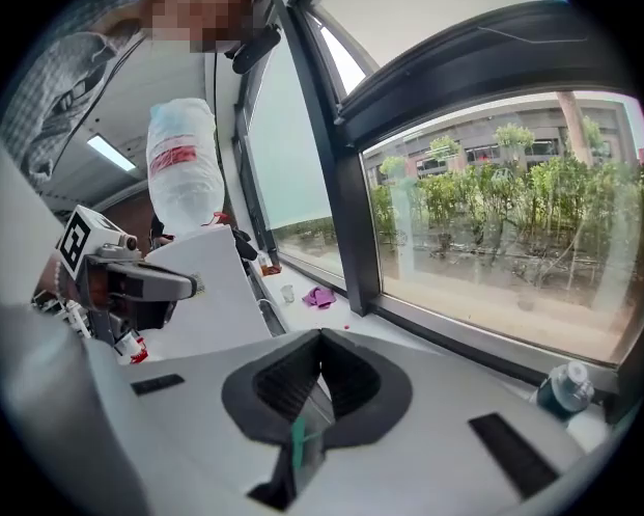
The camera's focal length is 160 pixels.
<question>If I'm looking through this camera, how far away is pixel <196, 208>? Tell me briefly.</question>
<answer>Somewhere near 38.4 cm.</answer>
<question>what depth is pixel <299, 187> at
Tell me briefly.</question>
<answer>Depth: 91.7 cm.</answer>
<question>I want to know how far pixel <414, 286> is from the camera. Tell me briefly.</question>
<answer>Looks like 49.8 cm.</answer>
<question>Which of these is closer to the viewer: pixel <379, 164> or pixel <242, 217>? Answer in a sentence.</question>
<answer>Pixel <379, 164> is closer to the camera.</answer>
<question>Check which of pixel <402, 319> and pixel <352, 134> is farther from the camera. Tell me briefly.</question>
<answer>Probably pixel <402, 319>.</answer>
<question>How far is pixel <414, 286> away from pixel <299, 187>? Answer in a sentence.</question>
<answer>I'd say 82.5 cm.</answer>
